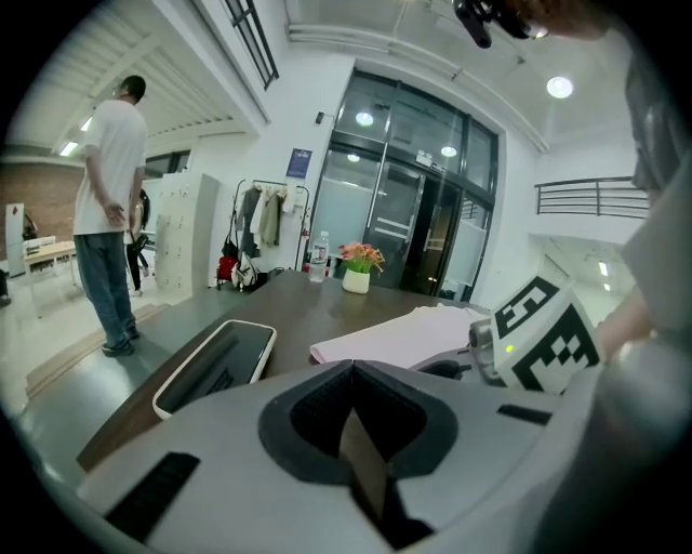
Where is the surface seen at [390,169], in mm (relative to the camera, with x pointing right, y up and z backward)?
(712, 1873, -2426)

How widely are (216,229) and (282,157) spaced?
153.0 centimetres

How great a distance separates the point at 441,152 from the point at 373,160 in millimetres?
1460

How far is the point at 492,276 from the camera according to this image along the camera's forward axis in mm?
2720

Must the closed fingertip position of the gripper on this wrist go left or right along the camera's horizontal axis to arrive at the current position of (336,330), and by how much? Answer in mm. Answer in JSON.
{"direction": "left", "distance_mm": 32}

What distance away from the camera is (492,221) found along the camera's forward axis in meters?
2.67

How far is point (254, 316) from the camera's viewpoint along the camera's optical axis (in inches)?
11.55

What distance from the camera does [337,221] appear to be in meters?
2.62

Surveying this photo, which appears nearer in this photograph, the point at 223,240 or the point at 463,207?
the point at 223,240

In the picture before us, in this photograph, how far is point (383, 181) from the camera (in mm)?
2473

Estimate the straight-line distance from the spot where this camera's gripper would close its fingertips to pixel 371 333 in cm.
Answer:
22.9

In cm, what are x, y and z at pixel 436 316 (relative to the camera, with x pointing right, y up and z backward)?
(29.5, -12.5, -50.9)

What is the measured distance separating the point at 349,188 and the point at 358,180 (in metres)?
0.21

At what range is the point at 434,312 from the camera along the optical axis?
1.800 feet

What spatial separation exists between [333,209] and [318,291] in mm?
2370

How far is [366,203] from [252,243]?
73.38 inches

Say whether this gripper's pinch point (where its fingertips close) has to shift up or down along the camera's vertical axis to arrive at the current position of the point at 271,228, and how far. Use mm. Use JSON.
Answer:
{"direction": "up", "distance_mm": 679}

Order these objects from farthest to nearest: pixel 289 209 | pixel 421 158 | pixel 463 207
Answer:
pixel 463 207 → pixel 421 158 → pixel 289 209

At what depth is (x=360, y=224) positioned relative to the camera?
2.66m

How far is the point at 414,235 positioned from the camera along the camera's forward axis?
9.708ft

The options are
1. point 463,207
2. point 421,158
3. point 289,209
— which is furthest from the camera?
point 463,207

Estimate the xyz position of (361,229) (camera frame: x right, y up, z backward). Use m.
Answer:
(0.215, 0.836, -2.679)

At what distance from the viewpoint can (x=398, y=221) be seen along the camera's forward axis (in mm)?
2652

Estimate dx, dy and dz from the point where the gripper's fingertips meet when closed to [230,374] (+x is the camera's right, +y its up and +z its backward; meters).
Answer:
(-0.126, -0.042, -0.019)

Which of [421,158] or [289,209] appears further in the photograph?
[421,158]

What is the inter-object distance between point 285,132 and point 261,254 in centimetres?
192.9
